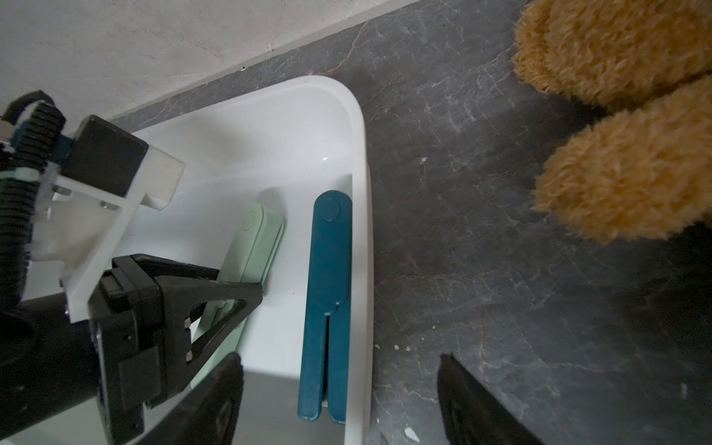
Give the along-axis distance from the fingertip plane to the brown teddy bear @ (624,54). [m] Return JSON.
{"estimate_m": 0.081}
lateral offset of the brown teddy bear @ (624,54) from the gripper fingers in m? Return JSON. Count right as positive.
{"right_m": 0.136}
